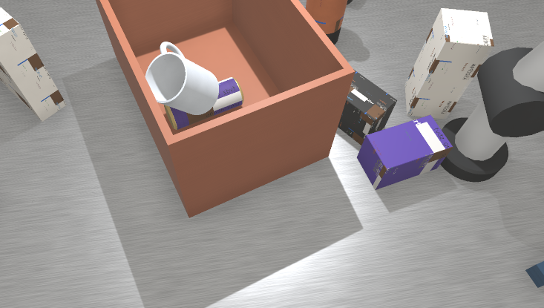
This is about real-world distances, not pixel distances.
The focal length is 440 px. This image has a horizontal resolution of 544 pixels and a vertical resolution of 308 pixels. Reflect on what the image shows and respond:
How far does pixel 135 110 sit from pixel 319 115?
361 millimetres

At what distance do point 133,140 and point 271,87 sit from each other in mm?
272

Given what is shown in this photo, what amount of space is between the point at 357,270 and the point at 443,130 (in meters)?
0.290

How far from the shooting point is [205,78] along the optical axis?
683mm

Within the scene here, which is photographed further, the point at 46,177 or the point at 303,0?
the point at 303,0

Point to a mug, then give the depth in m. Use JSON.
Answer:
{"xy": [172, 79], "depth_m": 0.720}

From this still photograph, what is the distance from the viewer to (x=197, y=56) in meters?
0.873

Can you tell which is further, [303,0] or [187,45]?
[303,0]

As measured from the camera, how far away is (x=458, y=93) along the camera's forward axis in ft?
2.493

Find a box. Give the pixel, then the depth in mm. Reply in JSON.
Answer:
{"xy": [447, 62], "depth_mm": 702}

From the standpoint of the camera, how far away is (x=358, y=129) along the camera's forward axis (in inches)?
29.98

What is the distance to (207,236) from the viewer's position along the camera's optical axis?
0.687 meters

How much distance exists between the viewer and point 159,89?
695 mm

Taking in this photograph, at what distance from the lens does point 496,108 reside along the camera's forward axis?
613 millimetres

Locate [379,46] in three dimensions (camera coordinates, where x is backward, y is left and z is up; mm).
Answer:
(-912, -219, 220)

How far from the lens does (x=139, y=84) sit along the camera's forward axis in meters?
0.557

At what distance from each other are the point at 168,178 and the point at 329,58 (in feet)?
1.082

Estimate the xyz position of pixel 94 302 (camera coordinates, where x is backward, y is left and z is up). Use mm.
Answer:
(-628, 255, -214)
